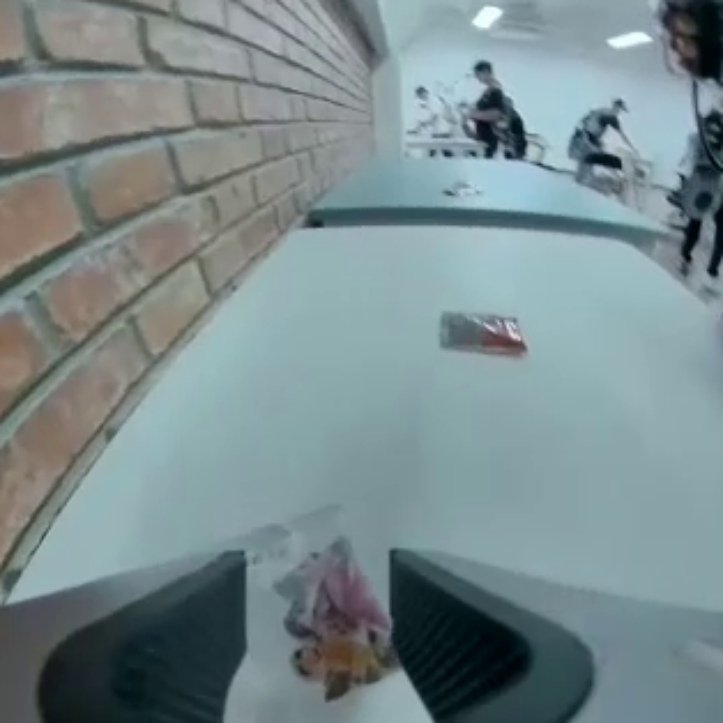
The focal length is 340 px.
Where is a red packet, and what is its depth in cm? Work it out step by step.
Position in the image: (484, 337)
Edges: (441, 328), (524, 338)
Span in pixels = sqrt((524 - 441)^2 + (338 - 328)^2) = 84 px
Physical span ≈ 7.0 cm
Distance = focal length * physical span / span in pixels = 340 * 7.0 / 84 = 28.3 cm
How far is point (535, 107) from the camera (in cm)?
316.2
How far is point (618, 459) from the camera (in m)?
0.17
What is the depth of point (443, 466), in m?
0.18
